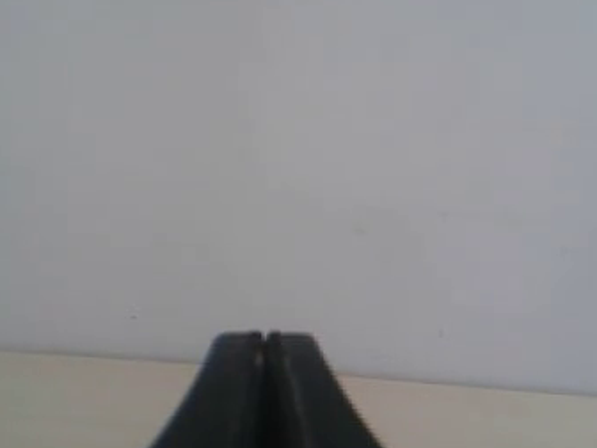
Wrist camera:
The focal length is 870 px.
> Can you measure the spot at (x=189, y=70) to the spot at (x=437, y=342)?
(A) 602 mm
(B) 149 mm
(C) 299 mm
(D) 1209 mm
(C) 299 mm
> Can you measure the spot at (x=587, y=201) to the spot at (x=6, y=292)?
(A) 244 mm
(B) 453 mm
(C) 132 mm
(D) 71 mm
(B) 453 mm
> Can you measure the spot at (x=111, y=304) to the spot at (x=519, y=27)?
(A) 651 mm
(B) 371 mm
(B) 371 mm
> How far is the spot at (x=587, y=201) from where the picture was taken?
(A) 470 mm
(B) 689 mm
(B) 689 mm
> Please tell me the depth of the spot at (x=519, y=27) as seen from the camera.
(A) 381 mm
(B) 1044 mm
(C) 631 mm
(C) 631 mm
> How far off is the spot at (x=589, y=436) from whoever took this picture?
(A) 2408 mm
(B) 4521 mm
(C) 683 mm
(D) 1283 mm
(C) 683 mm
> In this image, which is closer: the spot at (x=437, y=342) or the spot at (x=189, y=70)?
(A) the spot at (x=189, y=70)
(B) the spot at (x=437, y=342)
(A) the spot at (x=189, y=70)
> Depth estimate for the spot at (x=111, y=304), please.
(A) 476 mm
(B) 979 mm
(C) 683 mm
(C) 683 mm
